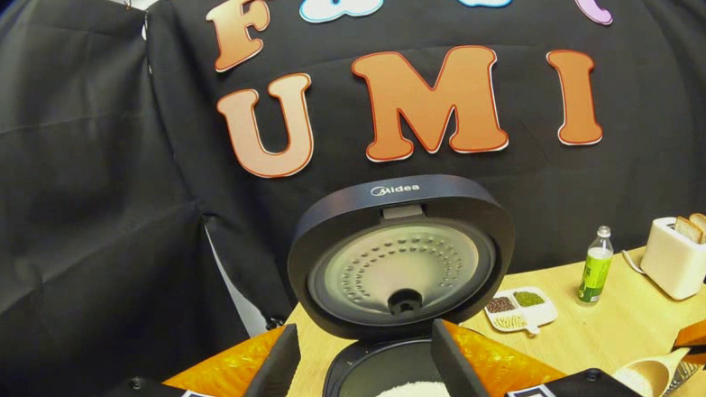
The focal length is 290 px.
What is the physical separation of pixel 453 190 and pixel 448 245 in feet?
0.244

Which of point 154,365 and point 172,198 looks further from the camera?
point 172,198

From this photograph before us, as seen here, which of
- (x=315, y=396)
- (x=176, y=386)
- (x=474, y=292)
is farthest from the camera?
(x=315, y=396)

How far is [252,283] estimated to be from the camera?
3.492ft

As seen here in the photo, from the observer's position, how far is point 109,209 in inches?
21.79

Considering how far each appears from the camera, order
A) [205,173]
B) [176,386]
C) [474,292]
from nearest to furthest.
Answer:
[176,386], [474,292], [205,173]

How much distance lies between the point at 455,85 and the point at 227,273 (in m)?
1.075

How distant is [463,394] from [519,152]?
0.684 m

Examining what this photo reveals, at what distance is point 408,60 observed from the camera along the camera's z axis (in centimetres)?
62.7

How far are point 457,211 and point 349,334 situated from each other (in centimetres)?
24.7

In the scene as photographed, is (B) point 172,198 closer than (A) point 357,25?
No

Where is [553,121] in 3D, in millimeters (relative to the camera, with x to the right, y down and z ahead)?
(499, -224, 570)

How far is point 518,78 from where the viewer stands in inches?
22.27

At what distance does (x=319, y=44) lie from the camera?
675 millimetres

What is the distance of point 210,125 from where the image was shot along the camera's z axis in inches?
33.97

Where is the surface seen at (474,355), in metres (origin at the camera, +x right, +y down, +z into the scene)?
(0.052, 0.077, 0.099)

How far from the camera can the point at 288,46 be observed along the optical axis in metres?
0.698

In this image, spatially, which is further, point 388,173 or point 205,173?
point 205,173

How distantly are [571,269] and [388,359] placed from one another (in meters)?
0.627

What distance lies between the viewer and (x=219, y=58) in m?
0.758

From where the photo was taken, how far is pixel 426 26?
1.931 ft

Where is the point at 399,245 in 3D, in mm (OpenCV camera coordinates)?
(43, 50, 260)

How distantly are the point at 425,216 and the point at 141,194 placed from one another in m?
0.828
